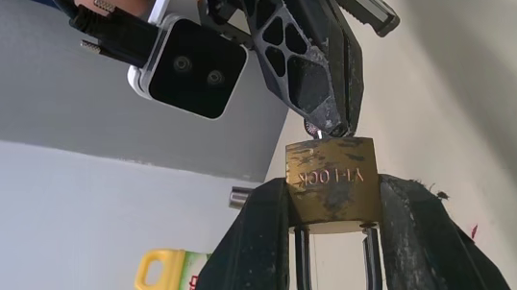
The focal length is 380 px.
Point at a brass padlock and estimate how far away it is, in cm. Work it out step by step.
Position in the image: (332, 175)
Opposite edges: (295, 237), (377, 232)
Size in pixels = sqrt((377 - 295)^2 + (237 - 232)^2) = 82 px
Real size: about 2.1 cm
Distance from the camera = focal length * real size / size in pixels = 380 * 2.1 / 82 = 9.7 cm
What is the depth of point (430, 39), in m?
0.240
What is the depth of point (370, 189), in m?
0.094
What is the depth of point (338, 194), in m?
0.093
